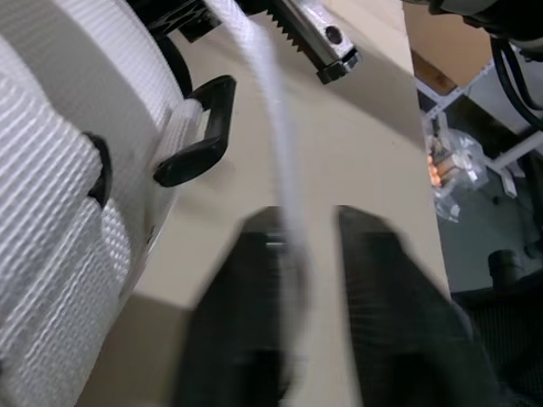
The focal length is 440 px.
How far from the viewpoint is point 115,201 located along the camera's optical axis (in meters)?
0.07

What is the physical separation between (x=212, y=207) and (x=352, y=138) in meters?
0.10

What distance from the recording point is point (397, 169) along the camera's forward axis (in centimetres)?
21.9

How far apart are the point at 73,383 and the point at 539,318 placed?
0.64 m

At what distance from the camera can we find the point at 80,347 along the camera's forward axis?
0.07 m

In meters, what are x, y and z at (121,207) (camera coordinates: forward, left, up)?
(0.077, 0.027, -0.001)

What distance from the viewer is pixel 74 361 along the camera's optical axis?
0.07 m

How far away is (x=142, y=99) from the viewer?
86mm

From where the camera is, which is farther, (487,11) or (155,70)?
(487,11)

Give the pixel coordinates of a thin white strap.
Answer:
[278, 109]

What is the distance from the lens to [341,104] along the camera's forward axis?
22.2 cm

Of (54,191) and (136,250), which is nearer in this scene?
(54,191)

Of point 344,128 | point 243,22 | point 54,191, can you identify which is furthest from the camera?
point 344,128

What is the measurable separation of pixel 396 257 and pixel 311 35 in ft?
0.22

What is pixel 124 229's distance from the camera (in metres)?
0.08

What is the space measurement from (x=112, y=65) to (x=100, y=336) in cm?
5.0

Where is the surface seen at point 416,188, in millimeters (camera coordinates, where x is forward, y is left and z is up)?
(220, -74, 8)

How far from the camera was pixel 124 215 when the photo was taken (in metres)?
0.08
